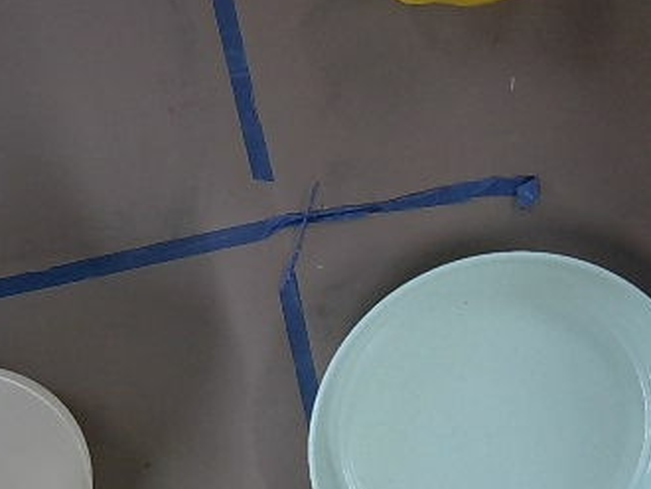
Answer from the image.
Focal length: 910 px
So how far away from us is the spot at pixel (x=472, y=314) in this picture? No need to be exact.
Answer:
That's 46 cm.
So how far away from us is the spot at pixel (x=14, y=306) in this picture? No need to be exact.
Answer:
That's 46 cm.
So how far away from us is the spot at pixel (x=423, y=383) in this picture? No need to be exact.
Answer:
That's 47 cm.
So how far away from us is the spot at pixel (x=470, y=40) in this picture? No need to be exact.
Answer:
That's 45 cm.
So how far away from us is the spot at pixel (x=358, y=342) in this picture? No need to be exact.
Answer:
That's 45 cm.
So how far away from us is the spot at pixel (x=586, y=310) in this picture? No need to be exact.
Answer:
That's 46 cm.
